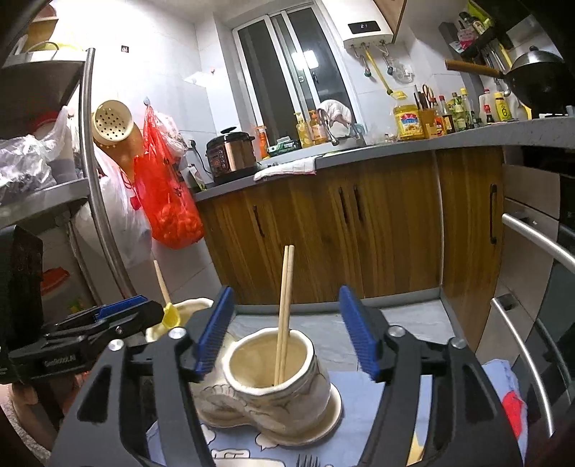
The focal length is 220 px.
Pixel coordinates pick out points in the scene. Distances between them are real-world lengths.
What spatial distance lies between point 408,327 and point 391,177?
691mm

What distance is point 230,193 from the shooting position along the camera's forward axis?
1.059 m

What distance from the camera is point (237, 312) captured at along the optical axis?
134.2 cm

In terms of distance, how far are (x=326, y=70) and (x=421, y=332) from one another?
1.819 metres

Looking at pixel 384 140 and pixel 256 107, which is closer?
pixel 384 140

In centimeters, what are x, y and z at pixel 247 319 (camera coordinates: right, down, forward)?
(-23.0, 52.0, 129.3)

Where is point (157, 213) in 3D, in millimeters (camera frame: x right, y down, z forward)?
(-516, -88, 787)

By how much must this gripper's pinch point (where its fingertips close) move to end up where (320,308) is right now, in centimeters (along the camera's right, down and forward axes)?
(18.8, 35.4, 100.9)

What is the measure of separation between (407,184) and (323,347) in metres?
0.815

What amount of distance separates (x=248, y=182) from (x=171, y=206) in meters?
0.363

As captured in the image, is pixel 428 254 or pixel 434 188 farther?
pixel 428 254

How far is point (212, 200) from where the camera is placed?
110.3 cm

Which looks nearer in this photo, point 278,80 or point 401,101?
point 401,101

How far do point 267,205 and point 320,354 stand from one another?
2.402 ft

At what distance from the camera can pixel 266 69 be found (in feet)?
4.672

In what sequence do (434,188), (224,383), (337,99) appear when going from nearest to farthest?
1. (224,383)
2. (434,188)
3. (337,99)

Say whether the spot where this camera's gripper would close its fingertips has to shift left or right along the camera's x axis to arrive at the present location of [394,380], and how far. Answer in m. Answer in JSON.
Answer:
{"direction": "right", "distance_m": 0.034}

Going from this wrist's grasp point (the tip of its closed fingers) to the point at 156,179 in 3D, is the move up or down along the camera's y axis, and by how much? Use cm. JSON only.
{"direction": "up", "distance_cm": 25.7}

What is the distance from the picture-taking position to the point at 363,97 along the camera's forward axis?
3.899 feet

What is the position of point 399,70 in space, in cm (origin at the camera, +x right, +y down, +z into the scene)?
(76.3, -109.3, 101.1)

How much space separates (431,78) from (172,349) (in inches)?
58.90

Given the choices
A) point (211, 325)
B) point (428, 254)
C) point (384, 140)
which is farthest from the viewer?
point (384, 140)

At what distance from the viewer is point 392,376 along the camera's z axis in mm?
57

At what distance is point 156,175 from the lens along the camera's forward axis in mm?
738

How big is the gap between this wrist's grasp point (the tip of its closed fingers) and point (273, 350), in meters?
0.105

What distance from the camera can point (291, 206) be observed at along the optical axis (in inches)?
39.03

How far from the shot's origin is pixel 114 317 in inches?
4.45
